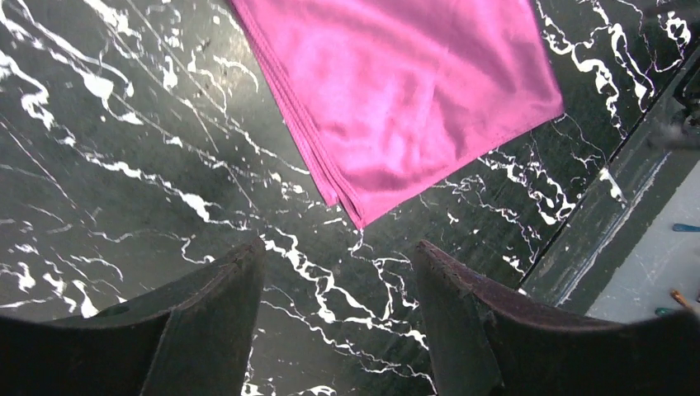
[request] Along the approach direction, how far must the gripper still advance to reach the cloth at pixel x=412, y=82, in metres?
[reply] 0.204 m.
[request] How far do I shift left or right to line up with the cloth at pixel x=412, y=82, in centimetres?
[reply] Right 6.4 cm.
